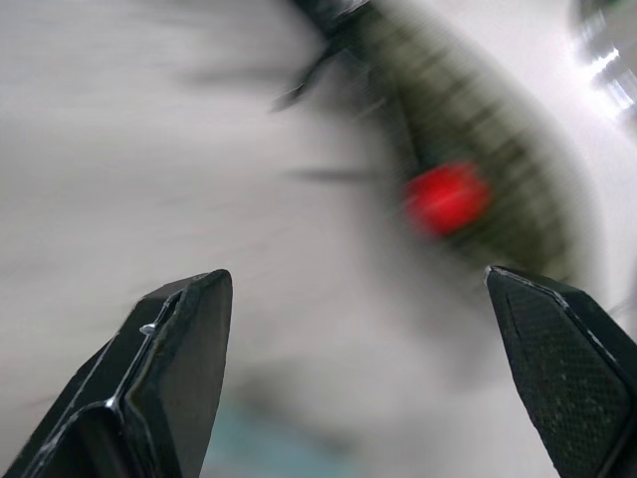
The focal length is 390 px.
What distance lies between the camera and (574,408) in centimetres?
6.7

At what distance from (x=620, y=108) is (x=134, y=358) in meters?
0.42

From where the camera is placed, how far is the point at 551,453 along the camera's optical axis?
0.245 feet

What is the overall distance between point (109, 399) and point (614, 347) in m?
0.08

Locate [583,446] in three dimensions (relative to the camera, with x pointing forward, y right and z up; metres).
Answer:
(0.066, 0.046, -0.035)

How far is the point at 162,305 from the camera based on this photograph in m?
0.07

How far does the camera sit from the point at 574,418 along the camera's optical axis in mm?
68

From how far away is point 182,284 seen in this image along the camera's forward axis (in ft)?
0.27

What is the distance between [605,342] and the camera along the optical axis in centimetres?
6.3

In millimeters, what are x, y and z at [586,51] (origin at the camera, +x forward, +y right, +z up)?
(338, 239, 165)

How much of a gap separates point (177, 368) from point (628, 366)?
70mm

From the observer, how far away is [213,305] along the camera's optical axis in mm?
84

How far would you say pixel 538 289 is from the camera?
0.08 m

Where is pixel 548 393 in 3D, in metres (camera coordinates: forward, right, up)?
(0.075, 0.046, -0.030)

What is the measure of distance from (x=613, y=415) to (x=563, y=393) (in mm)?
11

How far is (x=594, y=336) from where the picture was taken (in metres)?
0.06
